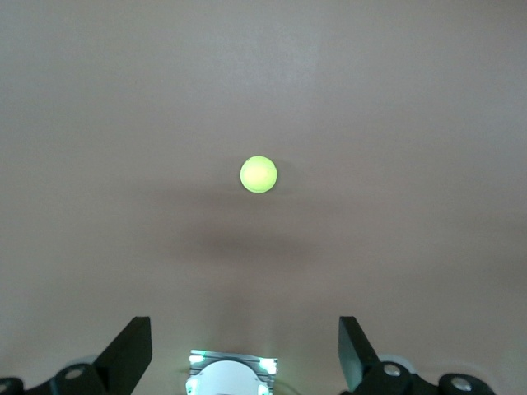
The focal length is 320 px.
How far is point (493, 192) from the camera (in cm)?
60.6
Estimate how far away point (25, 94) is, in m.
0.56
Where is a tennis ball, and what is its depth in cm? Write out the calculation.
Pixel: (258, 173)
Opposite edges: (240, 174), (277, 174)
Size in the image = 277 − 240 = 37 px
True size ≈ 6.4 cm
Distance = focal length × true size ÷ size in the image = 320 × 6.4 ÷ 37 = 55.4 cm
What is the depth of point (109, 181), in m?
0.60
